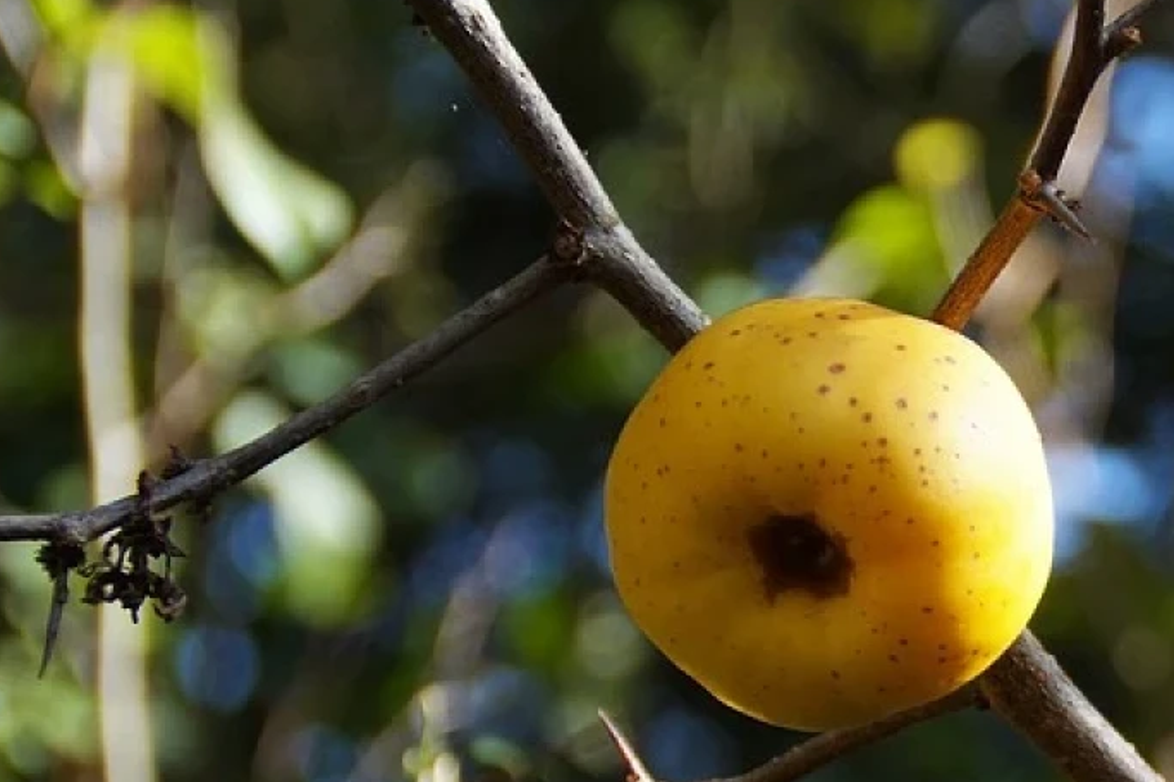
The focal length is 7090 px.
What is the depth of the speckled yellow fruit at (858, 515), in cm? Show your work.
Opposite edges: (605, 515), (1056, 515)
True size ≈ 4.5 cm
Apparent size = 1056 - 605 = 451 px
Distance from the camera = focal length · true size / apparent size = 7090 · 4.5 / 451 = 70.7 cm
